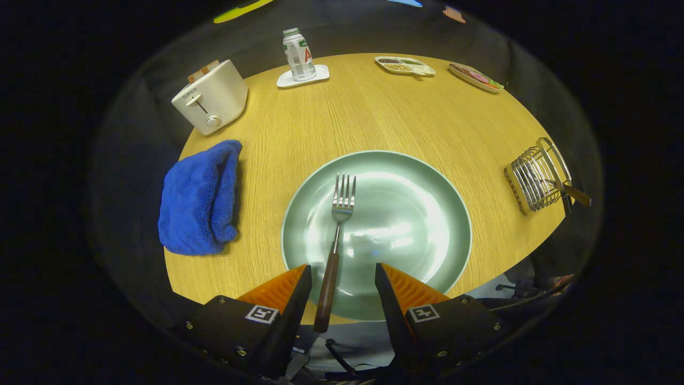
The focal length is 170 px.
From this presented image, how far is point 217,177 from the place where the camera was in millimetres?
160

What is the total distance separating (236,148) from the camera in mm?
202

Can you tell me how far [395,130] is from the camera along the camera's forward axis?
9.61 inches

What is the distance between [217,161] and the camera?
160mm

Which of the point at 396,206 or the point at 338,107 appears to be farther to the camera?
the point at 338,107

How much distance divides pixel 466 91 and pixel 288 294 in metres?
0.57

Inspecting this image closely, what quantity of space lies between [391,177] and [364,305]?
0.17 meters

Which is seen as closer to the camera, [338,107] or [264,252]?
[264,252]

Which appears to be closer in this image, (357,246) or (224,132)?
(357,246)

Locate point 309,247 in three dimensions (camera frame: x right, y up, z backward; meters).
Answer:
(-0.041, -0.066, -0.177)

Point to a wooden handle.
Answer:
(577, 193)

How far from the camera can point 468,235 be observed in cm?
15.2

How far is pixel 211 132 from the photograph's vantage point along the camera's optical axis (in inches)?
10.08

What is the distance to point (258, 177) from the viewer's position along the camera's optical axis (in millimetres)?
221

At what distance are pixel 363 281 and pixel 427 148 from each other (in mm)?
221

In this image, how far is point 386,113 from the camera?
26.0 cm

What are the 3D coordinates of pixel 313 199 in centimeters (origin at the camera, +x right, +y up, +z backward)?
(-3.8, -0.6, -19.2)

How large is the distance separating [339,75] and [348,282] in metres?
0.47
